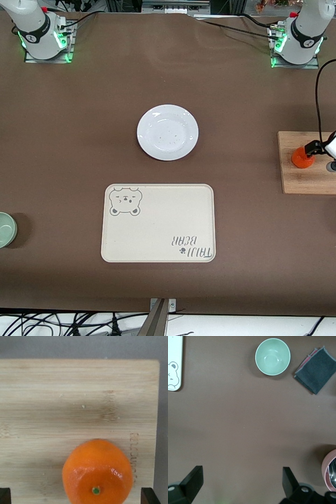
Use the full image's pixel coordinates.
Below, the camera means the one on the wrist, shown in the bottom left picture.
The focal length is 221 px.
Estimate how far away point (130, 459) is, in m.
0.263
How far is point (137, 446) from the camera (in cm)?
25.9
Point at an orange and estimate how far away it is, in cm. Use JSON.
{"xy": [98, 475], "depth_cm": 20.7}
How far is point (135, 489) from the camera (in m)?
0.269
